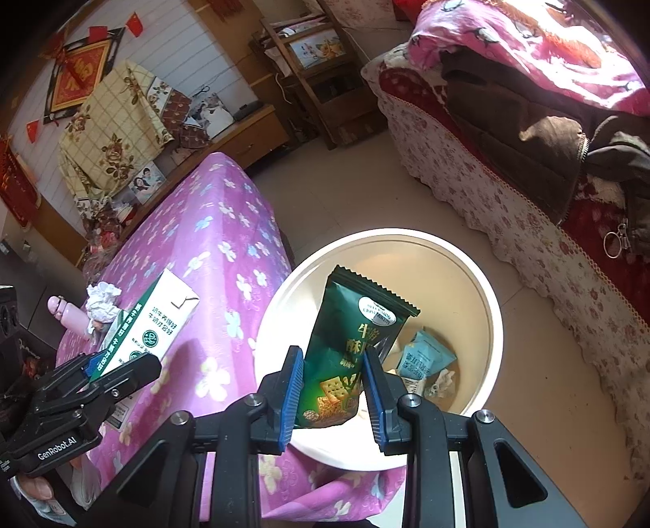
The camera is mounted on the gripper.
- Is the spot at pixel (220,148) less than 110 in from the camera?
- Yes
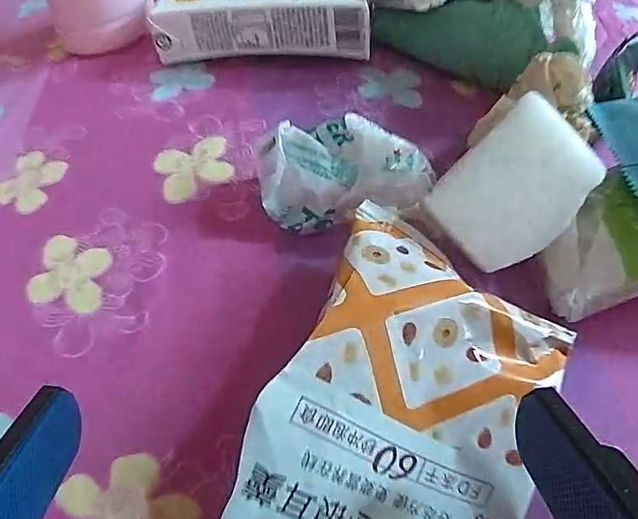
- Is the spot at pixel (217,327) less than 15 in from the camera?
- Yes
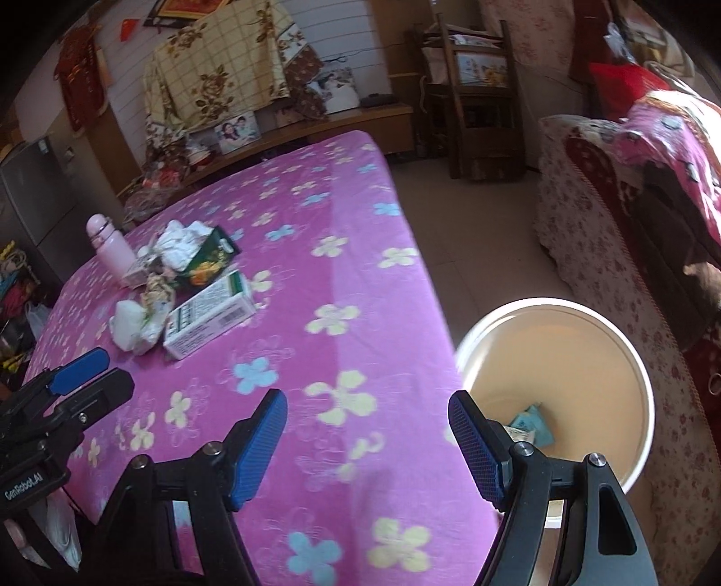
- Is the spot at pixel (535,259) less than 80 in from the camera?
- Yes
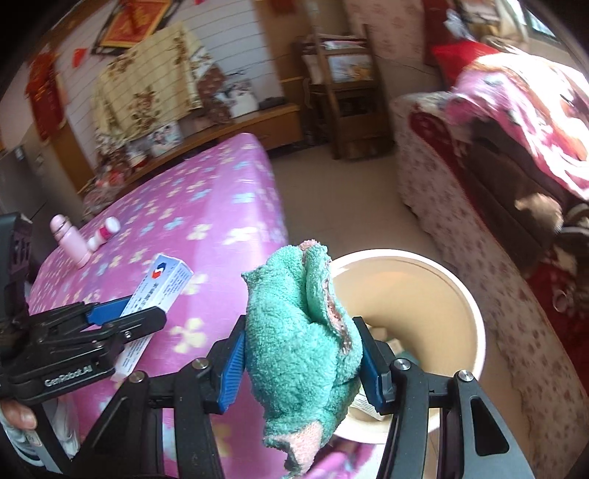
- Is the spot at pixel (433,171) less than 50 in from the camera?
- Yes
